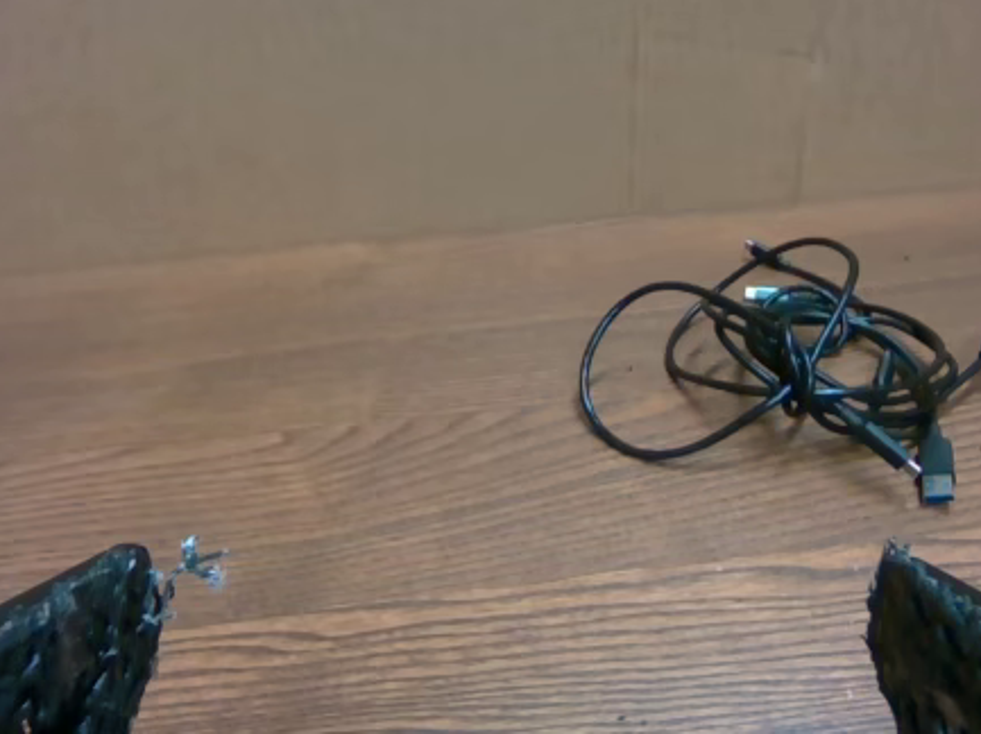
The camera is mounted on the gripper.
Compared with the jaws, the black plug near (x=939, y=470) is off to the right.
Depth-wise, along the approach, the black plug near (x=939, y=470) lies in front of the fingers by 19.9 centimeters.
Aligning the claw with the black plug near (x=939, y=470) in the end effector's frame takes 18.9 centimeters right and 13.1 centimeters down.
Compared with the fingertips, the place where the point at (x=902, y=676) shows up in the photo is lower.
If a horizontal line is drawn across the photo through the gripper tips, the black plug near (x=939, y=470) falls above it.
